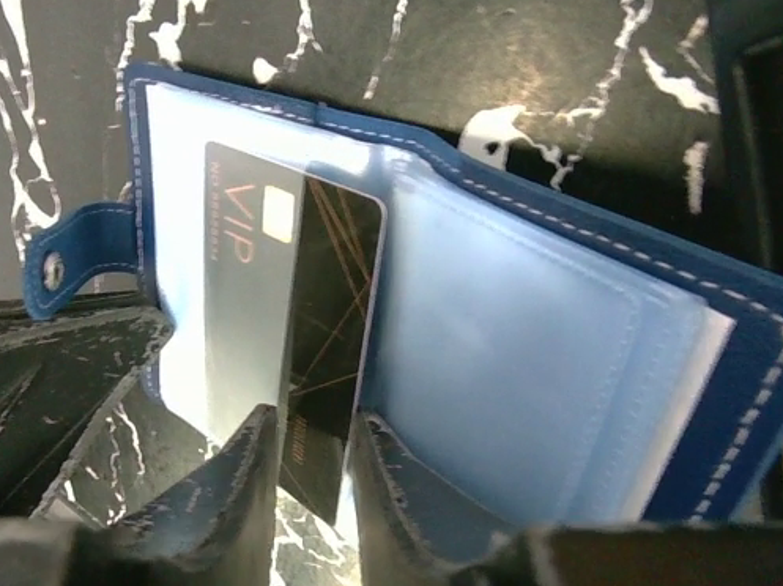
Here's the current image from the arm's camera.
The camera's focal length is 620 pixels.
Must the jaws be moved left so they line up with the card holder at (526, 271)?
No.
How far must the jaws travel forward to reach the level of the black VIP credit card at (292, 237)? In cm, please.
2.1 centimeters.
